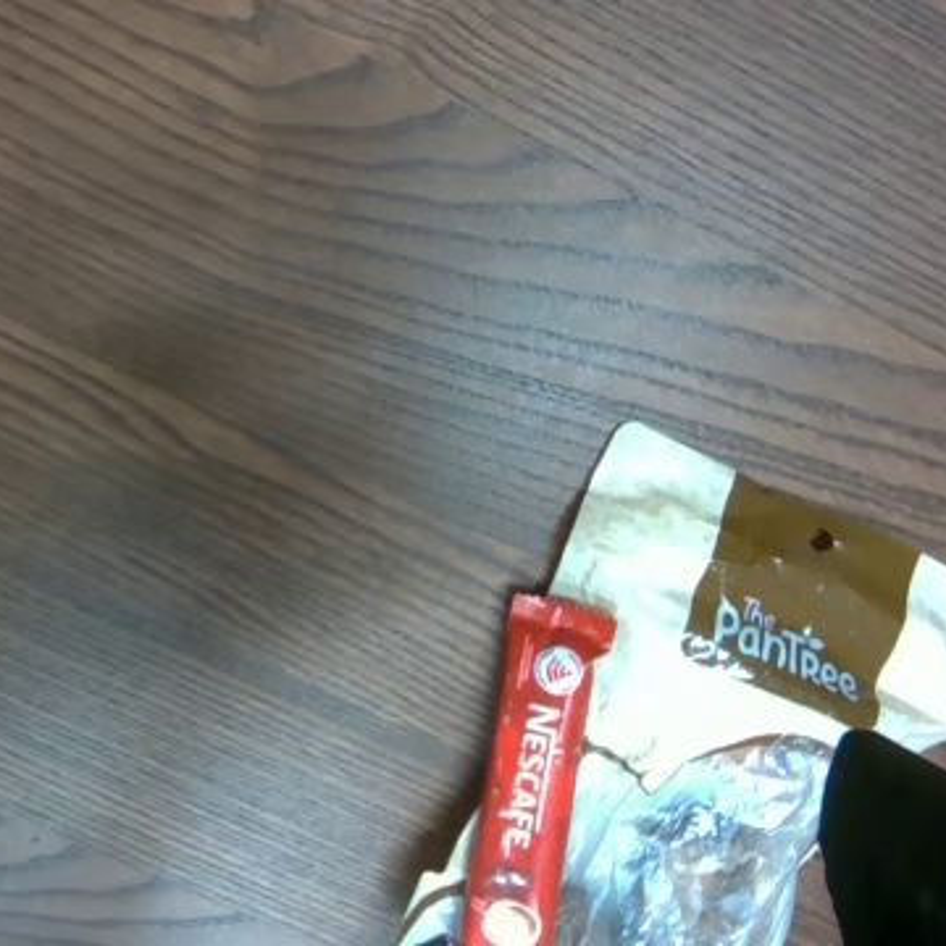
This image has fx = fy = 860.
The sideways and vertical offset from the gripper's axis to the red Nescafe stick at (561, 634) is 6.2 centimetres right and 9.5 centimetres down.
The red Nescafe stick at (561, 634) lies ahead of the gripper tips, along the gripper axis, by 15.4 centimetres.
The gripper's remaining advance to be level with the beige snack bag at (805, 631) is 15.6 centimetres.
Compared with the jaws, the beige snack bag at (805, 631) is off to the right.
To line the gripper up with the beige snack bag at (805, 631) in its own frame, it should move 14.2 centimetres right and 9.6 centimetres down.
